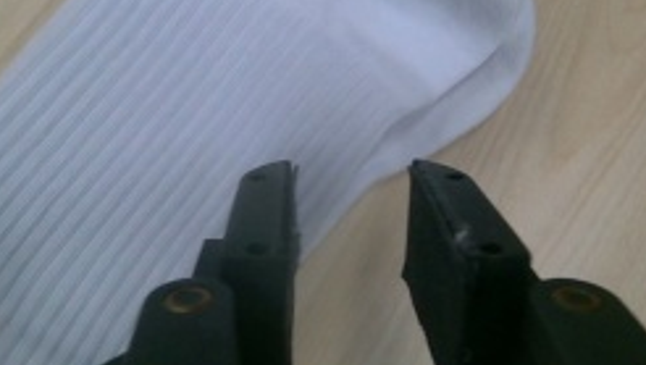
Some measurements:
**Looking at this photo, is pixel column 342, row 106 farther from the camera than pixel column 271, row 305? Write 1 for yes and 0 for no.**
1

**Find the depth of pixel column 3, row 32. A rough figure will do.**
12 centimetres

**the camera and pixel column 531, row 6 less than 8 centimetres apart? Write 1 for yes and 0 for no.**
0

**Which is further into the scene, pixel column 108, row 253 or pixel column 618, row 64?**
pixel column 618, row 64

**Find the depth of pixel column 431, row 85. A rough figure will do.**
13 centimetres

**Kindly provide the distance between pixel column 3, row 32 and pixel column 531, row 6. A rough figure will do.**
13 centimetres

